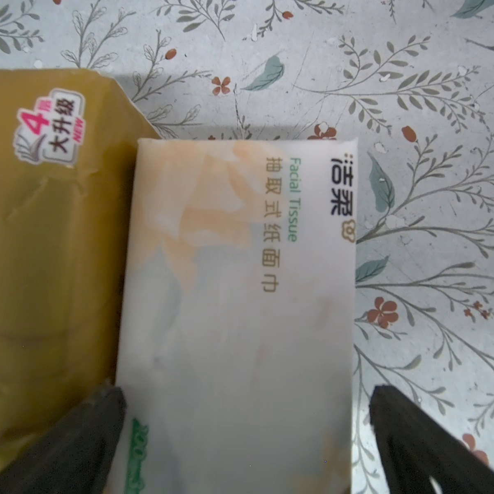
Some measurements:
**Calculate the gripper-frame translation, excluding approach, that aligns the gripper with the white tissue pack at (237, 300).**
Left 0.006 m, up 0.031 m.

**Would a move to the left bring the gripper in line with the gold pack at (5, 257)? Write 1 for yes and 0 for no.**
1

**What is the depth gap between the gripper fingertips and the gold pack at (5, 257), along the approach direction only?**
0.011 m.

**How much does the wrist need to advance for the fingertips to be even with the white tissue pack at (237, 300)?**
0.012 m.

